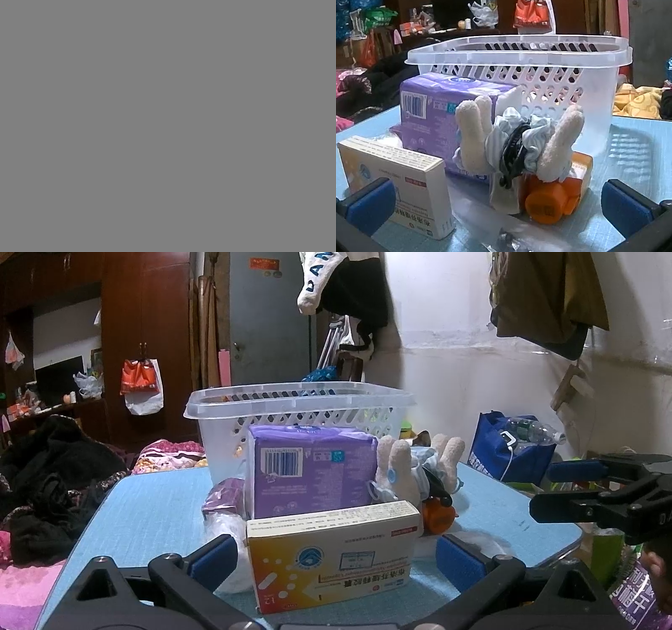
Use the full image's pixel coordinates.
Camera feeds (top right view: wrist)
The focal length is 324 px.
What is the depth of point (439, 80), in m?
0.340
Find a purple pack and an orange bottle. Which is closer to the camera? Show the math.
Purple pack: pixel (442, 114), depth ≈ 31.8 cm
Orange bottle: pixel (553, 199), depth ≈ 24.7 cm
Depths: 24.7 < 31.8
Closer: orange bottle
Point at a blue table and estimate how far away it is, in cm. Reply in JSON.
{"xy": [668, 157], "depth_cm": 34.9}
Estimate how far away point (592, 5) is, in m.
2.531
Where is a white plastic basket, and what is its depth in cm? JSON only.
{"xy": [529, 70], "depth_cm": 34.3}
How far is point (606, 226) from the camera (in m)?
0.252
